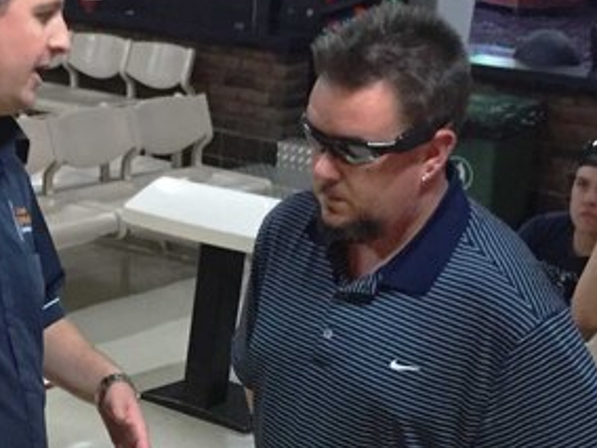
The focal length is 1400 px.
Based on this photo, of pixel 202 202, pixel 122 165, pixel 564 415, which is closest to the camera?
pixel 564 415

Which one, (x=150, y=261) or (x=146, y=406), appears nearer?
(x=146, y=406)

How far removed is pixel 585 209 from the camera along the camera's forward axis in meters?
3.81

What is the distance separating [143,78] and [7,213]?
627 centimetres

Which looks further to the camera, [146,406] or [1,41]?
[146,406]

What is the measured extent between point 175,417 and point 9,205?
10.8ft

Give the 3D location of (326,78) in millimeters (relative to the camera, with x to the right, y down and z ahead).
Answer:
(35, -186, 1825)

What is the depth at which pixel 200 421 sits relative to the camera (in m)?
5.03

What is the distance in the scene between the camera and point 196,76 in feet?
26.7

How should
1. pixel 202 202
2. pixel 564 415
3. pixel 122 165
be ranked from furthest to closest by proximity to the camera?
pixel 122 165
pixel 202 202
pixel 564 415

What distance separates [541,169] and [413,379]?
19.0 feet

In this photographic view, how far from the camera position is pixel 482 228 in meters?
1.86

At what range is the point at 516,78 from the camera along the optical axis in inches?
292

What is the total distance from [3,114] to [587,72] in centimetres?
589

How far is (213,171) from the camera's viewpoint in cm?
673

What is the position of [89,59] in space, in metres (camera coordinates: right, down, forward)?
(-1.24, -0.97, 8.26)

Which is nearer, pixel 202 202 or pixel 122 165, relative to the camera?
pixel 202 202

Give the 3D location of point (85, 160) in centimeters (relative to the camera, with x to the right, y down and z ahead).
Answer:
(-96, -29, 628)

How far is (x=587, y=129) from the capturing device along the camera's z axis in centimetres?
725

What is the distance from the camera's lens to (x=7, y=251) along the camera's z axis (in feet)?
5.84

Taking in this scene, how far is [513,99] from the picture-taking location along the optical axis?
7.26 meters

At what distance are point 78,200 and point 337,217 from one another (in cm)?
453

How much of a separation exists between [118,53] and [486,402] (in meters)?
6.65
